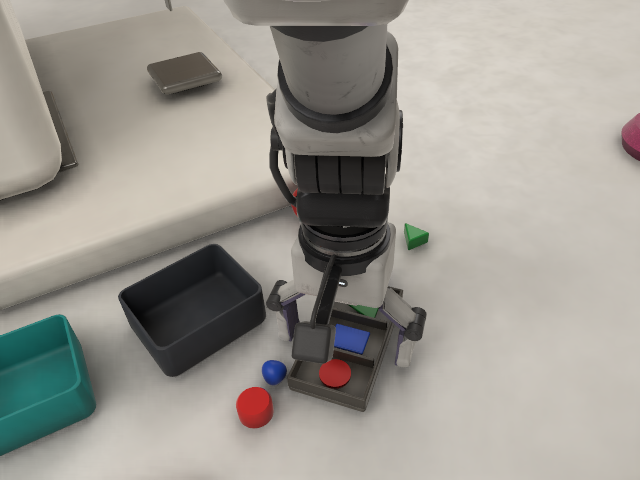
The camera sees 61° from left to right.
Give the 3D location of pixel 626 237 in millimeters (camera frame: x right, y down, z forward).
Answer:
(339, -3, 605)

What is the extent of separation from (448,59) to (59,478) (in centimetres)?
84.1

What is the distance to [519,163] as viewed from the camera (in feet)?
2.35

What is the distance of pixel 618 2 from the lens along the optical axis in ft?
3.66

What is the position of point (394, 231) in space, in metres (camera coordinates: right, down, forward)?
(0.057, -0.007, 0.420)

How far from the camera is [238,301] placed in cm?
55.3

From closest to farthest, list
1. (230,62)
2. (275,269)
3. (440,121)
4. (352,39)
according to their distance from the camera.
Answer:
(352,39) → (275,269) → (440,121) → (230,62)

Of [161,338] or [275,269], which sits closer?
[161,338]

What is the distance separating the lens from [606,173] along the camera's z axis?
69.3cm

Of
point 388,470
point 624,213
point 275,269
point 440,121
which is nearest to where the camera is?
point 388,470

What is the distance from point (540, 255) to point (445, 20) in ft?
2.19

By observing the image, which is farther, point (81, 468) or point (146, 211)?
point (146, 211)

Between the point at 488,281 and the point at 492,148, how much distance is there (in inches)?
9.95

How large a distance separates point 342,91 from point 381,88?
0.03 metres

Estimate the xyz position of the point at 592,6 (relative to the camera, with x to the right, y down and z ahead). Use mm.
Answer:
(551, -472, 1106)

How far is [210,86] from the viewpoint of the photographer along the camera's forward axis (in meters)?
0.80

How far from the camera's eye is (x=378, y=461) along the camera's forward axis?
42.9cm

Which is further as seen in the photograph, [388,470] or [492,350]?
[492,350]

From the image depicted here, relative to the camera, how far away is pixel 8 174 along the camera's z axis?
577 millimetres

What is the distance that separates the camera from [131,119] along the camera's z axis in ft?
2.43

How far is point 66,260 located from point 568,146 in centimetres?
63.9

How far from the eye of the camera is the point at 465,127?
78.6 cm
